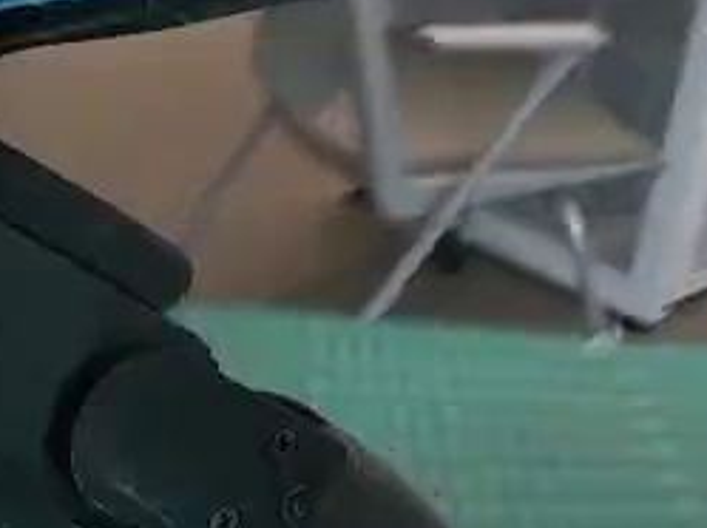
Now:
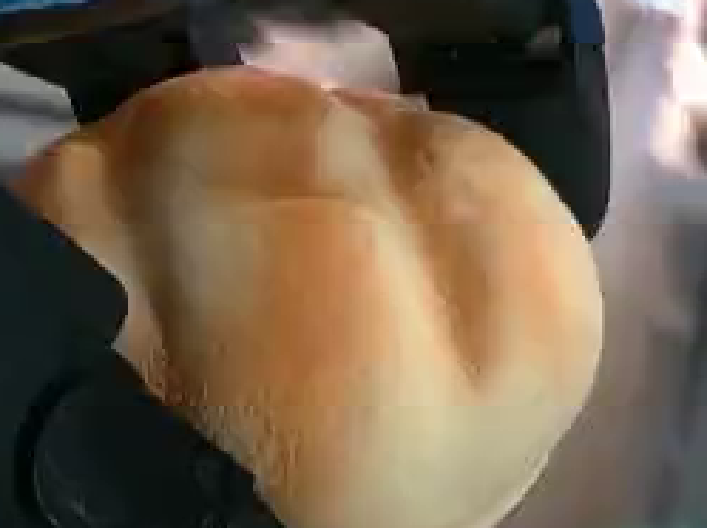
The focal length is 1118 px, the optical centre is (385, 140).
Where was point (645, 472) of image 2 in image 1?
out of view
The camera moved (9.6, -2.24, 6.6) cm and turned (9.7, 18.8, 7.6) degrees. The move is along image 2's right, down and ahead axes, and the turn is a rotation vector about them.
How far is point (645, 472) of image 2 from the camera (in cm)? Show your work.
In image 1: out of view, so can't triangulate
Depth by eye ≈ 109.1 cm
